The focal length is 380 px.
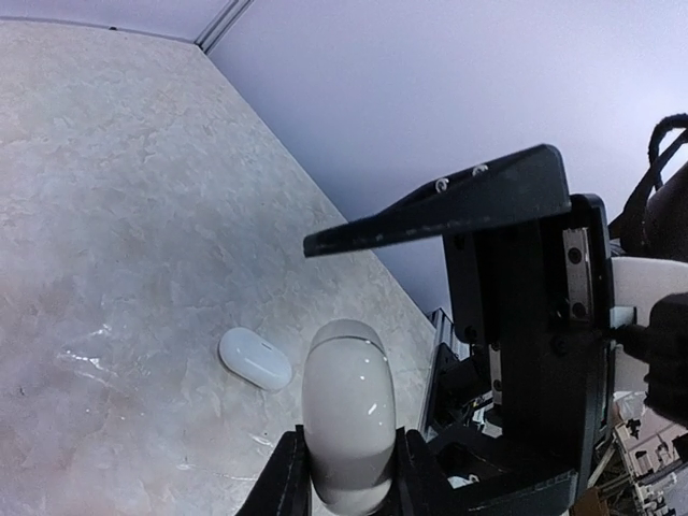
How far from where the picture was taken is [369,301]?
0.532m

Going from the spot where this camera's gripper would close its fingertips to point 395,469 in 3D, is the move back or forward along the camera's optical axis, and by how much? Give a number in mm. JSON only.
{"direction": "back", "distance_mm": 23}

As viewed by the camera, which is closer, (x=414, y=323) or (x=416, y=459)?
(x=416, y=459)

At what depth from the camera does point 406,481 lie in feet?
0.220

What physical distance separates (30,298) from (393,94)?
2.017ft

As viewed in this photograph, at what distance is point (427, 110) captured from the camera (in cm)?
62.0

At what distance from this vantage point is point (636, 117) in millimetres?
505

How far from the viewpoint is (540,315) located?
4.95 inches

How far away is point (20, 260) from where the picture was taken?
19.0cm

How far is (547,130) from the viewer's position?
1.866 feet

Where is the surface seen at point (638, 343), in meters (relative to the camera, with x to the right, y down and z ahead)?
(0.097, 0.028, 0.098)

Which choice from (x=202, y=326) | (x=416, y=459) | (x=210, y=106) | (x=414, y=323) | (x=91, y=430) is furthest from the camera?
(x=414, y=323)

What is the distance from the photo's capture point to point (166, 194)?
1.128 ft

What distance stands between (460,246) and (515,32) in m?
0.588

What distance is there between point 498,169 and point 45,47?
487 mm

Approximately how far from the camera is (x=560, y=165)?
100mm

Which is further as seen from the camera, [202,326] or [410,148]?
[410,148]

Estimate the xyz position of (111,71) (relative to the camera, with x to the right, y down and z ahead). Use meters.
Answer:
(-0.292, -0.234, 0.372)

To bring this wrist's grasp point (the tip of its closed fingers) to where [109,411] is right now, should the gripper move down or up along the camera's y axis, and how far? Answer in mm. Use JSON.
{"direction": "down", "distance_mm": 43}

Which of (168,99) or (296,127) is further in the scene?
(296,127)

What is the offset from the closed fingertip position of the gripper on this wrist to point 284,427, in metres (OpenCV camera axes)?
(-0.051, 0.088, 0.195)

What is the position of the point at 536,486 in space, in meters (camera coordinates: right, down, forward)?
(0.064, 0.076, 0.100)

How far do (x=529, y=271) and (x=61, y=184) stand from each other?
1.078ft

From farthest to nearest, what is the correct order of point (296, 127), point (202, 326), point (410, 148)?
point (296, 127) → point (410, 148) → point (202, 326)

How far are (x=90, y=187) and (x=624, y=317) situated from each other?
0.365m

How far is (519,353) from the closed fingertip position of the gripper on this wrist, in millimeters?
80

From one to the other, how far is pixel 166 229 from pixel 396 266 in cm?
48.6
